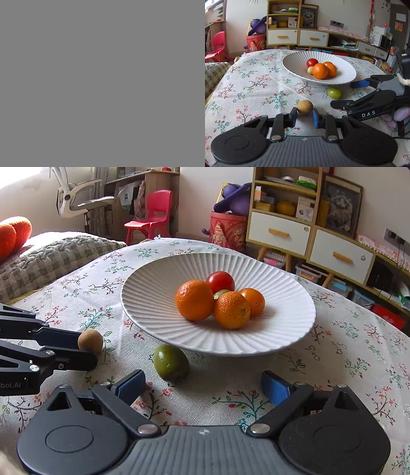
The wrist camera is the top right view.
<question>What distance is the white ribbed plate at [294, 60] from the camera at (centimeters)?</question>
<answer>29 centimeters</answer>
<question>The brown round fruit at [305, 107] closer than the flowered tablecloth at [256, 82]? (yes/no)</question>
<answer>yes</answer>
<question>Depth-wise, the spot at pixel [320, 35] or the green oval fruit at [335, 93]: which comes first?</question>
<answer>the green oval fruit at [335, 93]</answer>
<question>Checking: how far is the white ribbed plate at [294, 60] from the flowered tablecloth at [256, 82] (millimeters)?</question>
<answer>133 millimeters</answer>
